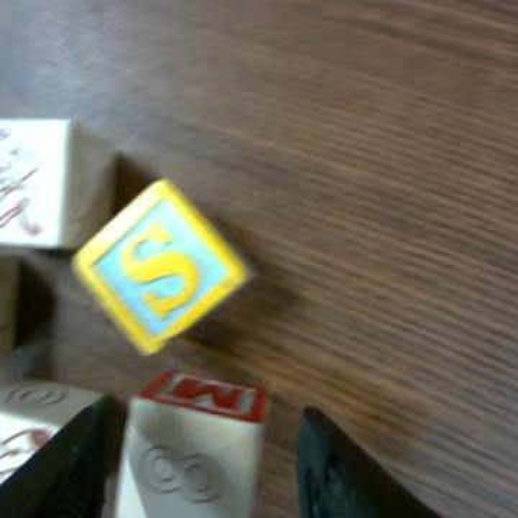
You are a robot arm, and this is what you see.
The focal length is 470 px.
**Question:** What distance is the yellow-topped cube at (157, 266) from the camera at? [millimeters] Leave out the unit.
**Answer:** 106

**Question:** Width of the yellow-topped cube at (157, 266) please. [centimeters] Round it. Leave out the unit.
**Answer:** 3

